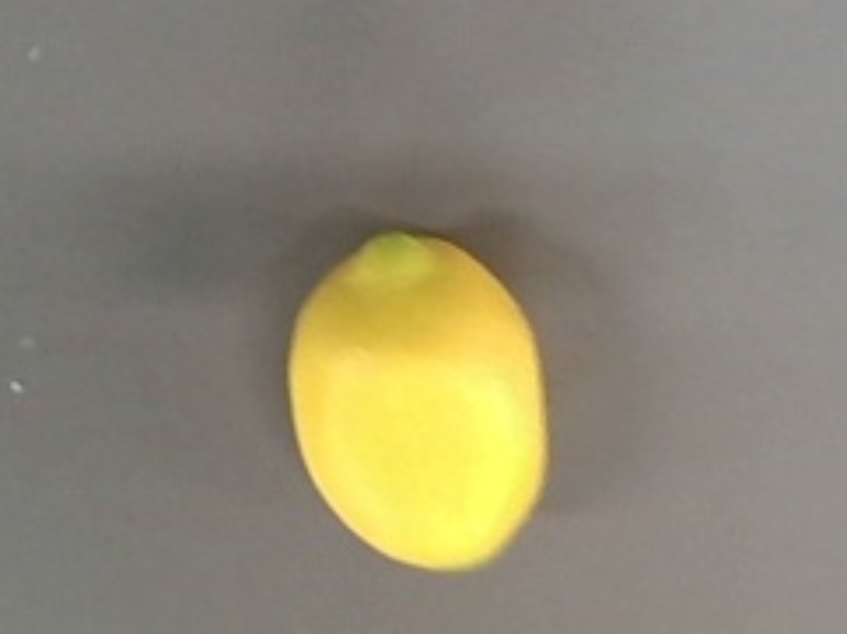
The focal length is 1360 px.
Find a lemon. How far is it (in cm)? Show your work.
Location: (421, 397)
Endpoints: (420, 232), (420, 565)
Size in pixels = 565 - 232 = 333 px
Physical size ≈ 8.3 cm
Depth = focal length × physical size / size in pixels = 1360 × 8.3 / 333 = 33.9 cm
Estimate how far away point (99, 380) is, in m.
0.377
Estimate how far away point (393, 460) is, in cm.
32.3
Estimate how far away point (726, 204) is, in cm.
35.2
